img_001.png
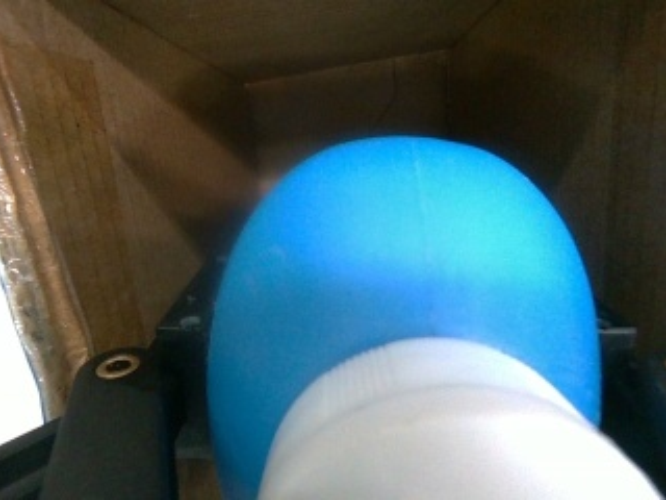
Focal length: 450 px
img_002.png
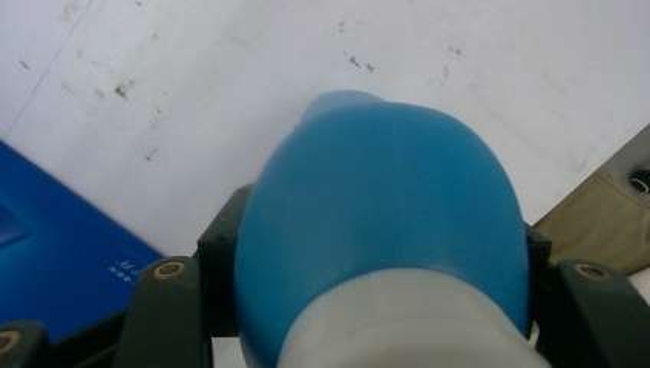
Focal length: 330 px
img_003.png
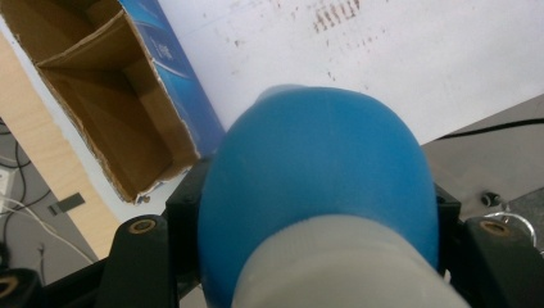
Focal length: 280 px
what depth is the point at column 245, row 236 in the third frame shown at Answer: 6.9 centimetres
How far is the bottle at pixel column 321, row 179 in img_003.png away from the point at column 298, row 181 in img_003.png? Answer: 0.6 centimetres
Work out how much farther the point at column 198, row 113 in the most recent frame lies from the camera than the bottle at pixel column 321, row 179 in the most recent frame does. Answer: 25.9 centimetres
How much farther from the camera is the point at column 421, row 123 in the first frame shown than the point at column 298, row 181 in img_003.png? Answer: 13.9 centimetres
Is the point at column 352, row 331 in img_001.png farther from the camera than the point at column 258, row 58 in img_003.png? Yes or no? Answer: no
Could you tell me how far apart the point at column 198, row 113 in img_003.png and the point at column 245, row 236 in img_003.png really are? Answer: 28.0 centimetres
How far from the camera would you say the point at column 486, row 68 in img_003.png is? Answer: 41.9 centimetres
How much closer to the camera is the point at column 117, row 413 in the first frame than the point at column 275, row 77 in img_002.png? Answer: 16.0 centimetres
